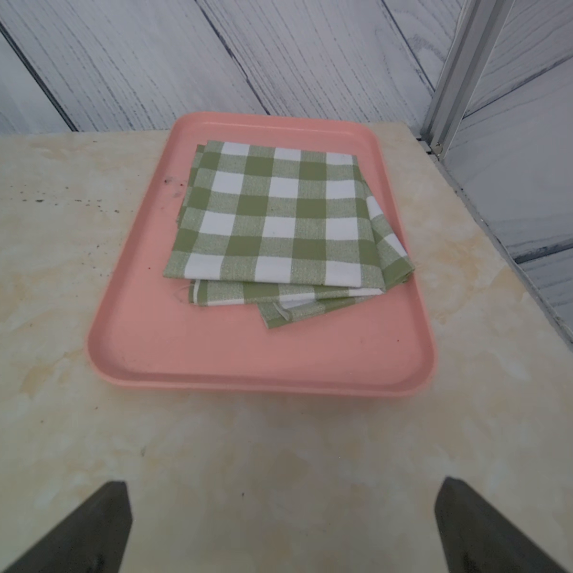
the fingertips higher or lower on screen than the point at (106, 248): Lower
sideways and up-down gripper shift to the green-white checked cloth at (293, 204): Right: 0.4 centimetres, up: 3.7 centimetres
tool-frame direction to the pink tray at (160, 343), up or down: Down
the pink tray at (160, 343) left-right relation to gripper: Left
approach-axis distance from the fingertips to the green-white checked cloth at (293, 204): 21.2 centimetres
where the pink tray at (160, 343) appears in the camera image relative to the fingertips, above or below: Above
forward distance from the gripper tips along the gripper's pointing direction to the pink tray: 11.2 centimetres
